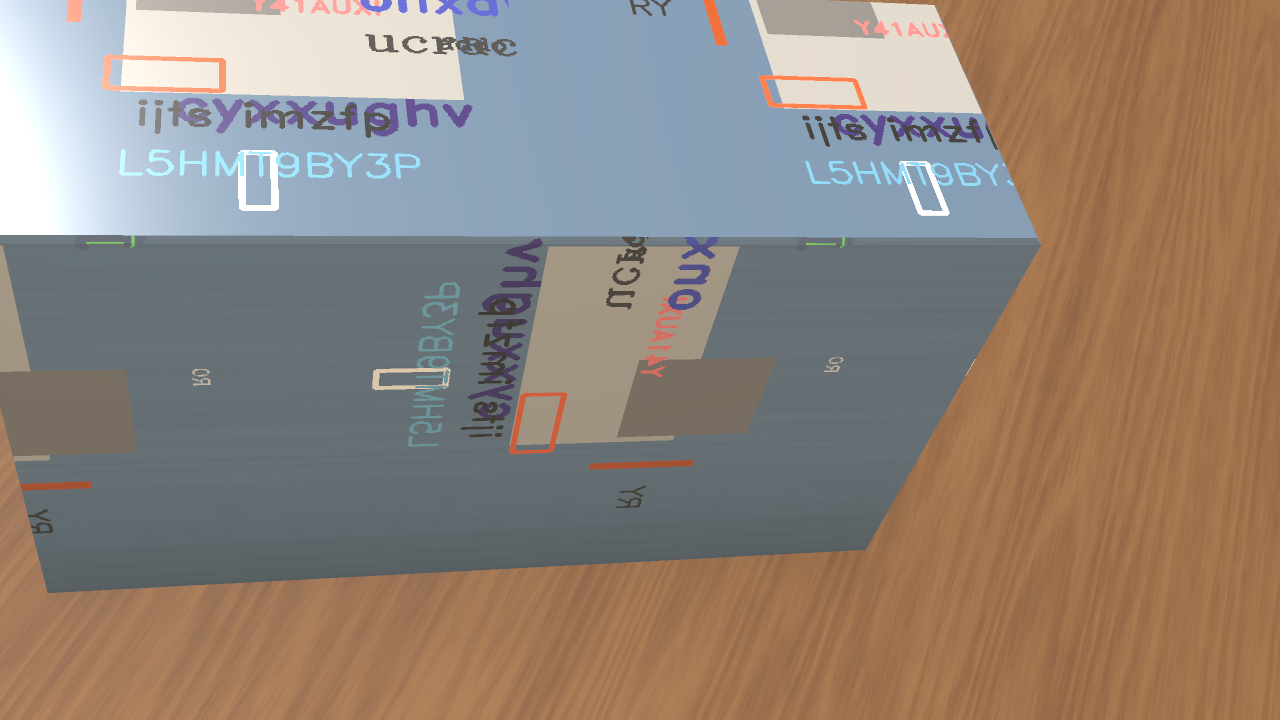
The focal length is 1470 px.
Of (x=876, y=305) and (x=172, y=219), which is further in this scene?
(x=876, y=305)

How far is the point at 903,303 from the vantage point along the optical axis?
24.3cm

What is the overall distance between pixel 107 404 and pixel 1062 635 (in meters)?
0.19

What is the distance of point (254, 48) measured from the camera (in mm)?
231

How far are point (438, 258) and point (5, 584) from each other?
0.12 metres

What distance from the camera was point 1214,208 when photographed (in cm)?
40.2

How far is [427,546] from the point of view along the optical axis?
0.28 m

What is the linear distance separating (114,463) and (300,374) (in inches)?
1.48

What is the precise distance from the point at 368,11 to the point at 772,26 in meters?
0.07

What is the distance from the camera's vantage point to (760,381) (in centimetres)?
25.4

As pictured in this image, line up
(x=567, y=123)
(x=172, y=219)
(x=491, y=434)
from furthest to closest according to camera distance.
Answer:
(x=491, y=434)
(x=567, y=123)
(x=172, y=219)

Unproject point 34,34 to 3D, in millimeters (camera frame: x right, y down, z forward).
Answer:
(-92, -50, 224)

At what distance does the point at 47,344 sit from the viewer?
0.710 feet

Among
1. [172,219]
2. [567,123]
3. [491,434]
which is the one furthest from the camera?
[491,434]

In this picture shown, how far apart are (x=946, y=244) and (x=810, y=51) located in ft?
0.15

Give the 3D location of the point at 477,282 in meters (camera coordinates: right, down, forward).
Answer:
(-0.024, -0.012, 0.221)

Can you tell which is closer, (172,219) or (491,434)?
(172,219)

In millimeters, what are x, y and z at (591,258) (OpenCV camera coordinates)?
(-7, -15, 221)

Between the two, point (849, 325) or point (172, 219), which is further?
point (849, 325)

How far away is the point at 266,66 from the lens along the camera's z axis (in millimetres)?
229

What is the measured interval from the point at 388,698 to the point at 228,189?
10.6 cm

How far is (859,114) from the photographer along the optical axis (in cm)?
24.8

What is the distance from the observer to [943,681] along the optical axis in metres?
0.29
